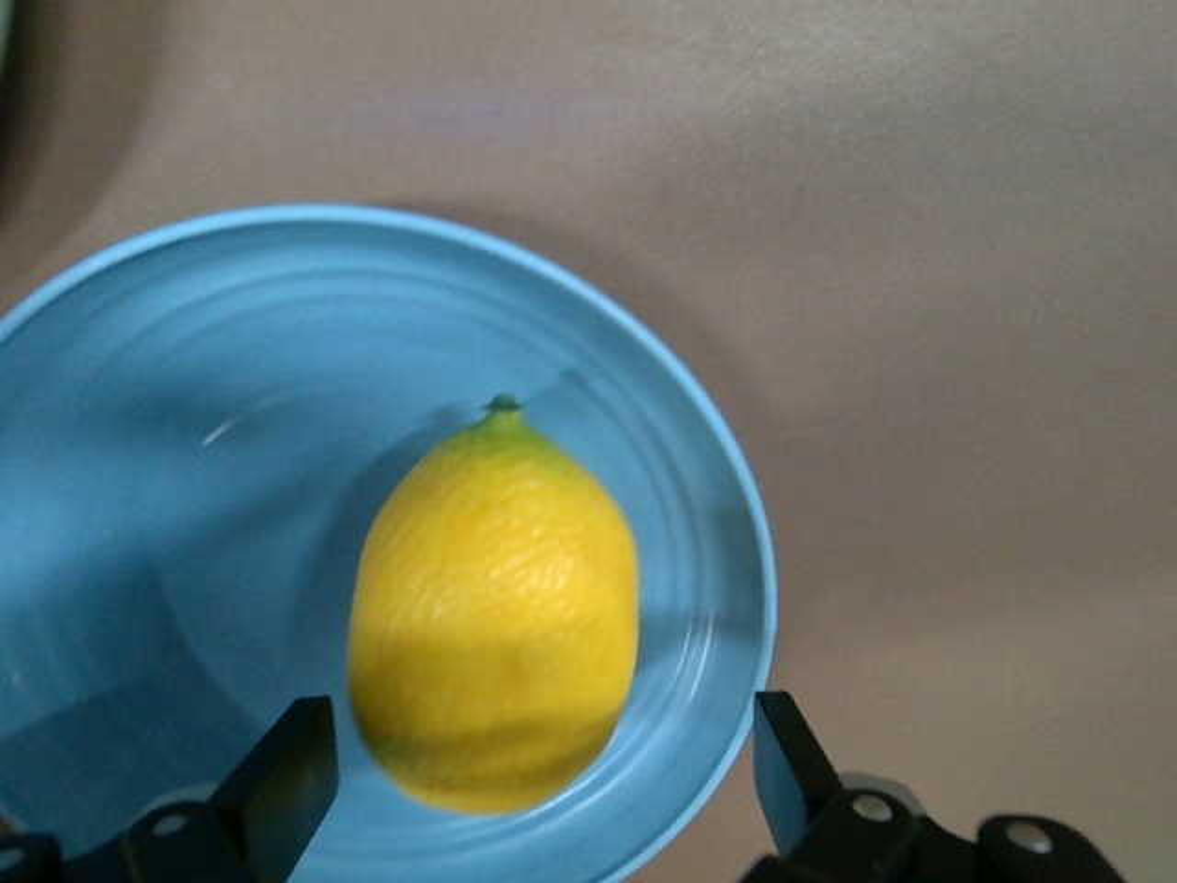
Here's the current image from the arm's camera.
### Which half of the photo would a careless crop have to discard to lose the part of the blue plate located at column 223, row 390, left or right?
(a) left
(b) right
a

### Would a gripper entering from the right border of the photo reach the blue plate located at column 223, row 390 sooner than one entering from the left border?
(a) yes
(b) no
b

